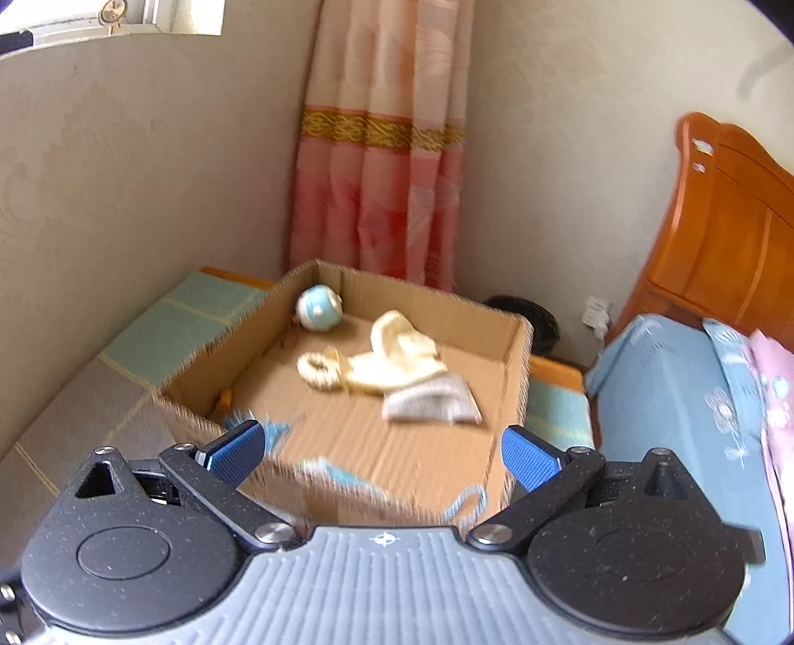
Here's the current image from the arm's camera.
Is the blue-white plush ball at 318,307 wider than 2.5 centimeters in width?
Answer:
yes
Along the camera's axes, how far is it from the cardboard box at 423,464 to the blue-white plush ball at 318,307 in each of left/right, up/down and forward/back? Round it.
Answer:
left: 10 centimeters / up: 14 centimeters / forward: 9 centimeters
